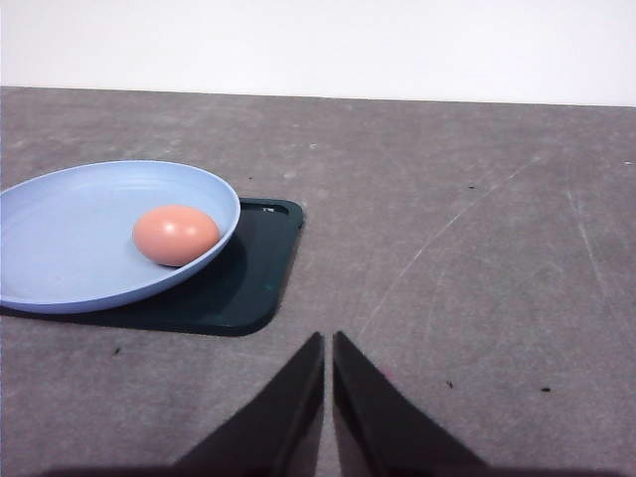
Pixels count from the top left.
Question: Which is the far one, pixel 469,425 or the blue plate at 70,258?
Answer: The blue plate at 70,258

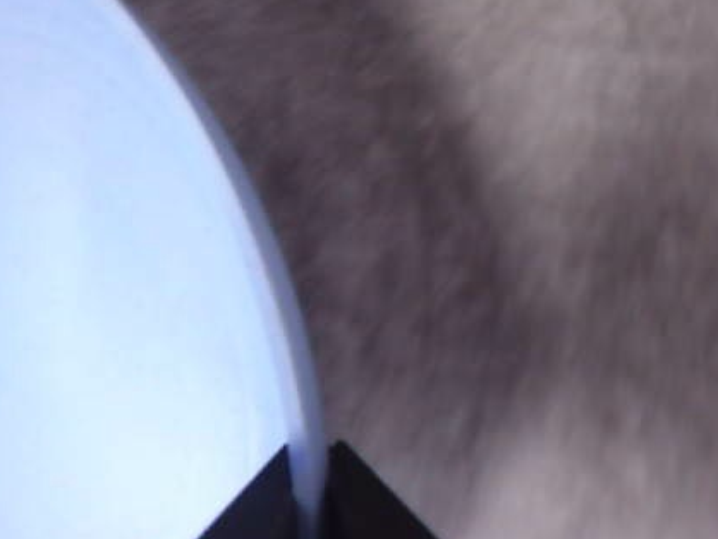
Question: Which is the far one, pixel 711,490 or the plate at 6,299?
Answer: The plate at 6,299

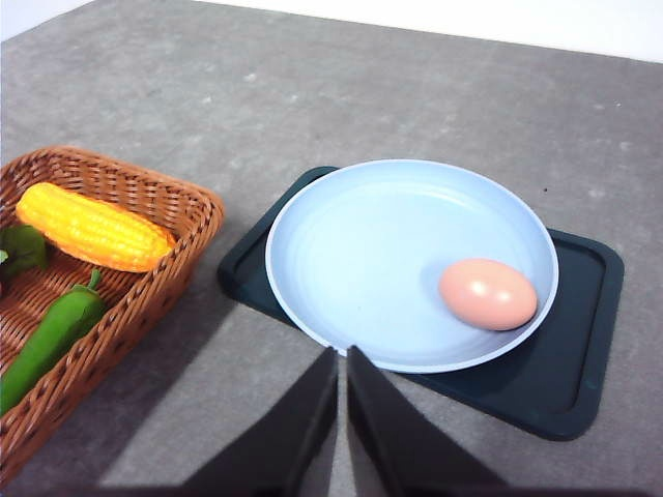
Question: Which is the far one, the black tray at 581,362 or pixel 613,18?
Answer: Pixel 613,18

